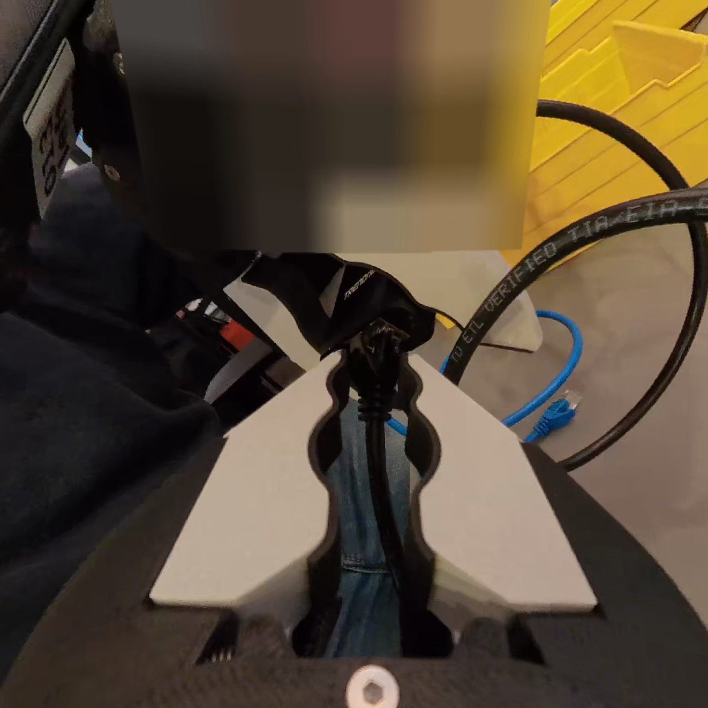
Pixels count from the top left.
[request] I want to know how far the surface at x=632, y=60 is from the camera.
A: 45.3 cm
B: 32.1 cm
[reply] A
[request] How far off is the surface at x=343, y=360 from whoever took this picture?
A: 19.9 cm
B: 8.0 cm
C: 12.7 cm
D: 5.1 cm
[reply] C
[request] Which is the closer of the two, the surface at x=6, y=535 or the surface at x=306, y=608?
A: the surface at x=6, y=535
B: the surface at x=306, y=608
[reply] B
[request] what is distance of the surface at x=704, y=427 to the camera
A: 23.1 cm
B: 12.2 cm
C: 43.9 cm
D: 83.2 cm
[reply] A
[request] What depth would a depth sensor at the camera report for the surface at x=663, y=271?
A: 33.1 cm
B: 70.1 cm
C: 148.3 cm
D: 15.6 cm
[reply] A
[request] depth of the surface at x=197, y=464
A: 8.7 cm
B: 13.6 cm
C: 33.0 cm
D: 21.2 cm
[reply] A
[request] Measure the surface at x=6, y=535 to the surface at x=343, y=360, straight line.
A: 29.2 cm
B: 72.2 cm
C: 18.5 cm
D: 45.9 cm
[reply] A
[request] How far is the surface at x=632, y=60 located from the surface at x=197, y=464?
A: 120.9 cm
B: 57.2 cm
C: 255.8 cm
[reply] B
